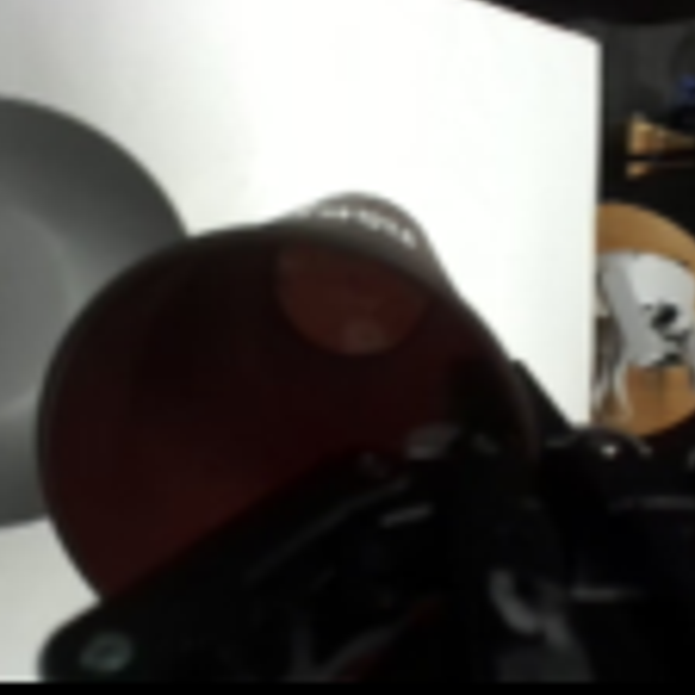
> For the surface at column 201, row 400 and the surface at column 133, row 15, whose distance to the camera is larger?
surface at column 133, row 15
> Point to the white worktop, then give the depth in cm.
column 387, row 96, 48 cm
